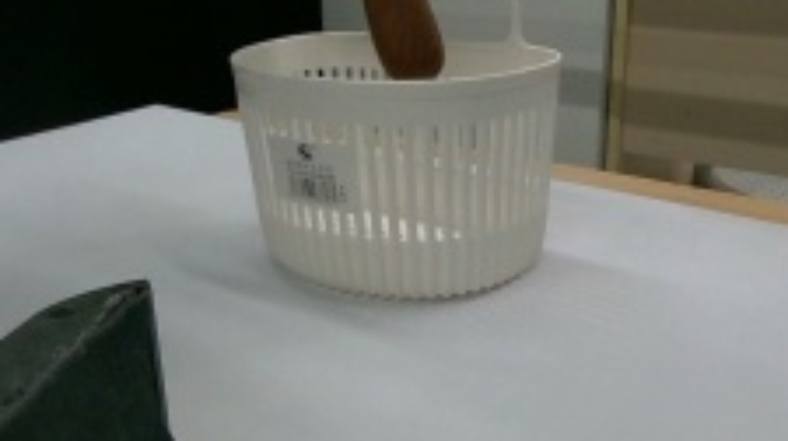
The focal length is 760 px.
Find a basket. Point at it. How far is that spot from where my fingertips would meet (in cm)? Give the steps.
Where the fingertips would meet: at (513, 316), depth ≈ 11.2 cm
Basket: at (401, 166), depth ≈ 31.6 cm
Ahead = object depth - fingertip depth = 31.6 - 11.2 = 20.4 cm
Right of the fingertips ≈ -3.0 cm
Down from the fingertips ≈ -4.8 cm
Distance = √(ahead² + right² + down²) = √(20.4² + (-3.0)² + (-4.8)²) = 21.2 cm
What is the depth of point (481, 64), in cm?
38.9
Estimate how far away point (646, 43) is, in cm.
147.8
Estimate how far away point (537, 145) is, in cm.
34.1
